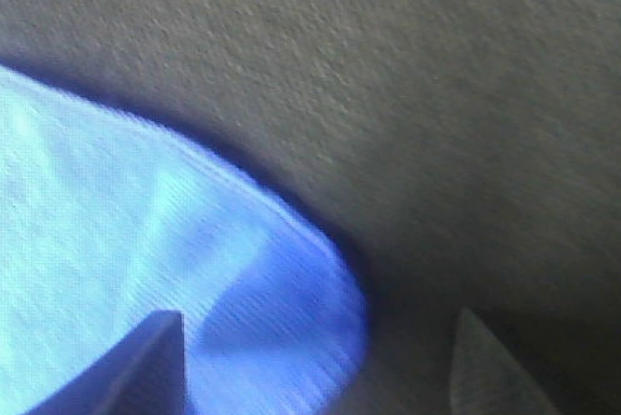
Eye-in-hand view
Q: What is the separation between the fingertips and the grey cloth at (482, 95)? No need to be exact.
A: That's about 57 mm.
